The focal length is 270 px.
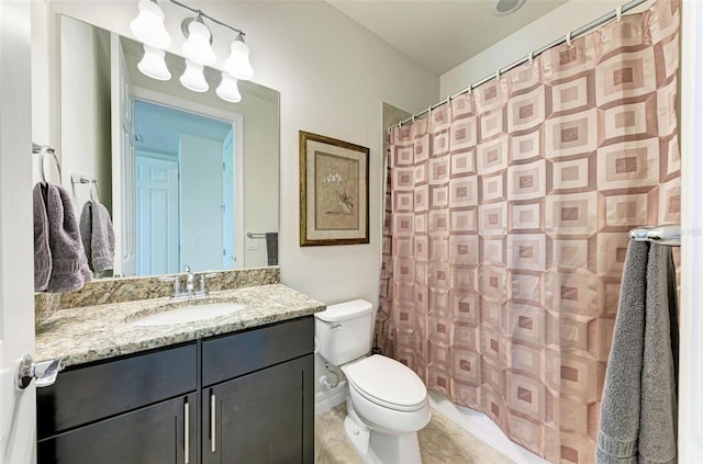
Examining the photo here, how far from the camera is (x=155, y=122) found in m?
1.27

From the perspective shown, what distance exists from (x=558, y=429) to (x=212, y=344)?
4.81 ft

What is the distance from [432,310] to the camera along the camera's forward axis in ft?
5.83

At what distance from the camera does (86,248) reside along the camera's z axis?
1047mm

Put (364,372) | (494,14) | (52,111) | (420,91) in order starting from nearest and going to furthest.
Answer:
(52,111)
(364,372)
(494,14)
(420,91)

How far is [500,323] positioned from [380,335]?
0.92m

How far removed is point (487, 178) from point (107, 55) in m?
1.84

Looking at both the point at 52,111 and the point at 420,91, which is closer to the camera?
the point at 52,111

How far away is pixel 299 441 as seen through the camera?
1.14m

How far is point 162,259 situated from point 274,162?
29.5 inches

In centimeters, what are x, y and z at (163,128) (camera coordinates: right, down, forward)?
(-90, -49, 130)

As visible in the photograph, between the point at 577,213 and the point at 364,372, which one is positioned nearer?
the point at 577,213

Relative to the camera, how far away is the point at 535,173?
1.25 meters

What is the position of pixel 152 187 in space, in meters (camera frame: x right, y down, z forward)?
(-0.94, -0.21, 1.29)

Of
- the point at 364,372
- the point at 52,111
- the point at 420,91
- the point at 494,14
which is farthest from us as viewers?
the point at 420,91

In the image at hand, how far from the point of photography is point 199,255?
139 cm

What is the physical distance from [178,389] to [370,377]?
0.88m

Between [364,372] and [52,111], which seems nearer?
[52,111]

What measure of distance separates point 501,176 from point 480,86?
1.71ft

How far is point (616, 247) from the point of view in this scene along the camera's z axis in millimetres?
1045

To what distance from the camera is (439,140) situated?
68.4 inches

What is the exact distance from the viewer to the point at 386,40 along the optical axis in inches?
79.9

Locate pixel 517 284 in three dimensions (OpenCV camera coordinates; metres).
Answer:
(0.80, 0.25, 1.32)
